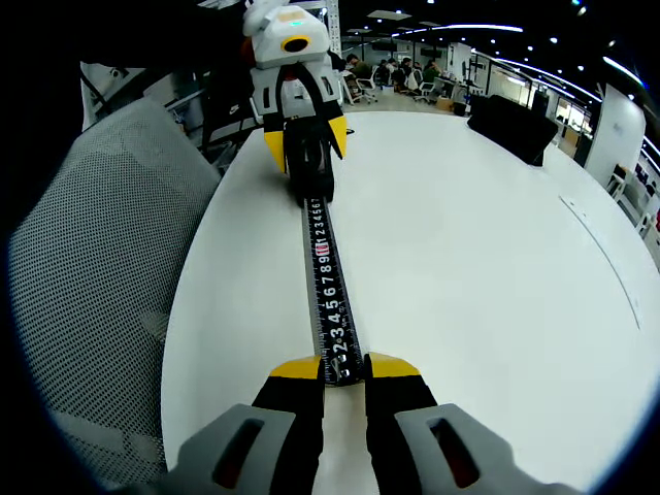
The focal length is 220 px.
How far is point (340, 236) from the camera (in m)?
0.20
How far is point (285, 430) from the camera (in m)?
0.05
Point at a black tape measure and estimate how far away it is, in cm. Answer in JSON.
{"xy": [337, 345], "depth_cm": 11.9}
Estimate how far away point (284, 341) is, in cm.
13.7
